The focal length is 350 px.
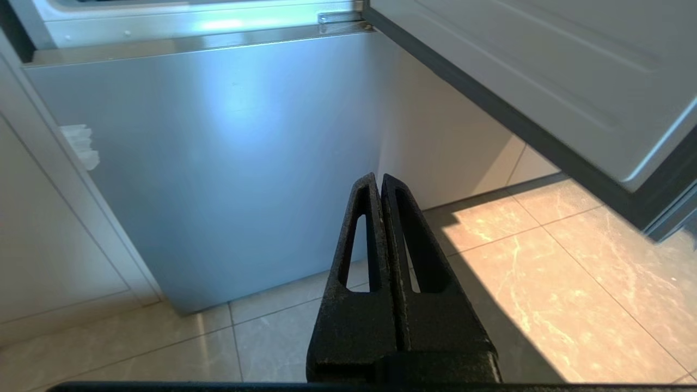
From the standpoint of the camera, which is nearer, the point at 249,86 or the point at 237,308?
the point at 249,86

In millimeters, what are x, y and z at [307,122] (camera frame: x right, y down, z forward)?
(-87, -146, 751)

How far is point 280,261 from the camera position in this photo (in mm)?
1034

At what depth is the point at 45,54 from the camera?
1.771 ft

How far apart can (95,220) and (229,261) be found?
31.9 cm

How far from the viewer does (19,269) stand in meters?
0.829

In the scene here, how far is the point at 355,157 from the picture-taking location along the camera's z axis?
2.847 ft

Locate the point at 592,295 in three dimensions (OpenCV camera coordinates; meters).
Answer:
(0.811, 0.346, 1.168)

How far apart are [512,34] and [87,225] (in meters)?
0.922

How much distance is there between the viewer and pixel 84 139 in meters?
0.604

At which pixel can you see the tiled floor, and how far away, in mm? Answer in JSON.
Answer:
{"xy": [544, 283], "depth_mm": 1193}

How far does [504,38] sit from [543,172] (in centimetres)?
119.4

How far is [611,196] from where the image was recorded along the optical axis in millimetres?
339

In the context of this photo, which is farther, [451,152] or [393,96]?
[451,152]

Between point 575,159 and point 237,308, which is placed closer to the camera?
point 575,159

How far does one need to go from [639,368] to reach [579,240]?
1.495 ft

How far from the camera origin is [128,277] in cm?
97.3

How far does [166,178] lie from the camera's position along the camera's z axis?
2.335 feet
